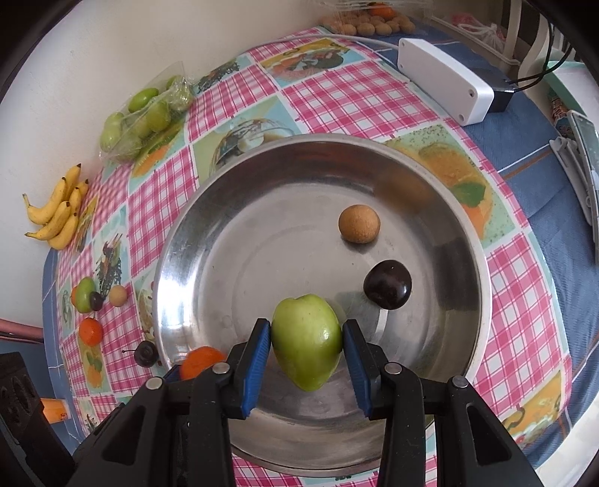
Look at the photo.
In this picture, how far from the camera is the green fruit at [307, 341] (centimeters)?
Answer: Approx. 10.9 centimeters.
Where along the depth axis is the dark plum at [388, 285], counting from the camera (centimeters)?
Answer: Approx. 12.6 centimeters.
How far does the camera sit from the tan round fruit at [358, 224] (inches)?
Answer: Approx. 5.5 inches.
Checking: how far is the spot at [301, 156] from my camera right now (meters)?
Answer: Approx. 0.157 meters.
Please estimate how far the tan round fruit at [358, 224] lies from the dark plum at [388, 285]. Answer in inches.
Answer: Approx. 1.6 inches.
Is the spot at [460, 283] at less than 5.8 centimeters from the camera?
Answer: No.
